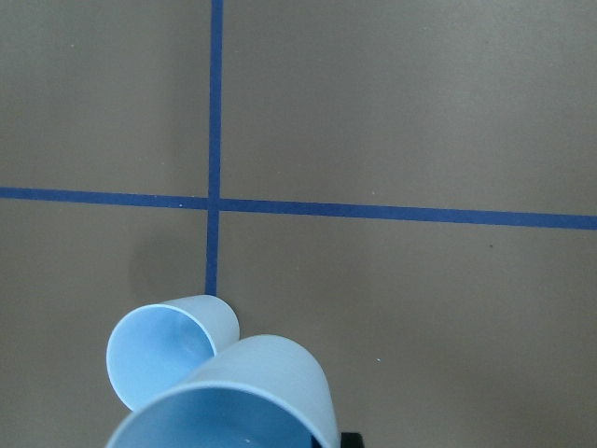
Please give distance of the spot at [452, 134] from the spot at [261, 388].
A) 12 centimetres B) 25 centimetres
B
is the spot at [261, 388] nearer to camera compared to the spot at [507, 268]
A) No B) Yes
B
Tell me the distance from the viewpoint to the spot at [32, 248].
A) 72 centimetres B) 38 centimetres
B
Tell me the distance between the spot at [507, 268] and the spot at [32, 248].
A) 62 centimetres B) 40 centimetres
B
What is the depth separation between the spot at [144, 343] and the spot at [122, 84], the farther of the two?
A) 5 centimetres B) 4 centimetres C) 7 centimetres D) 11 centimetres
A
From this vantage point, how far off is the spot at [586, 413]?
A) 9 centimetres B) 5 centimetres C) 16 centimetres D) 31 centimetres
D
how about the spot at [452, 134], is it farther than 14 centimetres from the camera
A) Yes B) No
A
Measure the spot at [122, 84] to the spot at [144, 343], straight line.
A) 21 centimetres B) 45 centimetres C) 31 centimetres D) 15 centimetres
A
